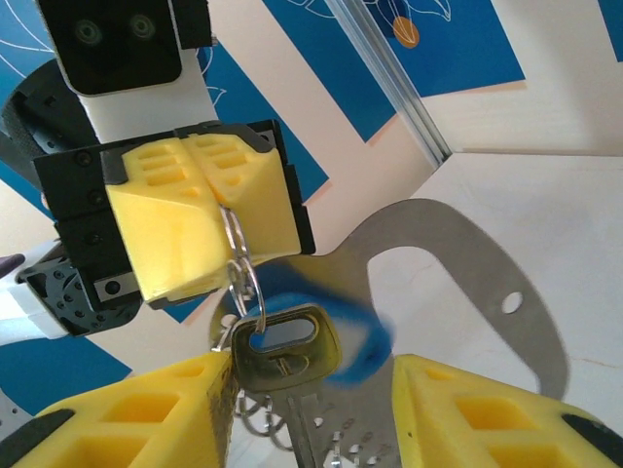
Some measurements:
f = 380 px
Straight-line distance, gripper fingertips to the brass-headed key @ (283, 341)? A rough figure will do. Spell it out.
One centimetre.

